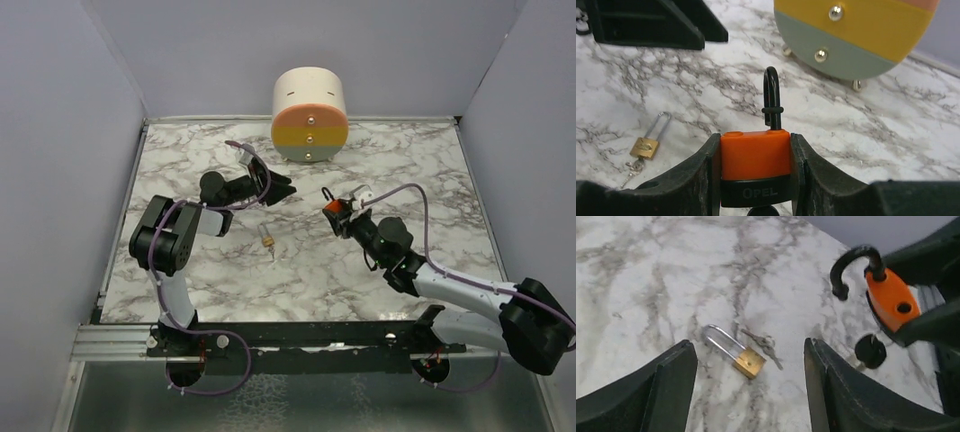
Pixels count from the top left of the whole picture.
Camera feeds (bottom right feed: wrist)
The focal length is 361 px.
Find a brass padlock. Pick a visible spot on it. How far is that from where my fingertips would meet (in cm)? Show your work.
Where the fingertips would meet: pixel (748, 346), depth ≈ 14.9 cm
Brass padlock: pixel (749, 363), depth ≈ 36.6 cm
Forward = object depth - fingertip depth = 36.6 - 14.9 = 21.7 cm
Right of the fingertips ≈ -1.0 cm
Down from the fingertips ≈ 4.4 cm
Distance = √(forward² + right² + down²) = √(21.7² + (-1.0)² + 4.4²) = 22.2 cm
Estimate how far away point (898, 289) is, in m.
0.219
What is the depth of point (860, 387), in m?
0.092
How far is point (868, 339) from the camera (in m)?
0.275
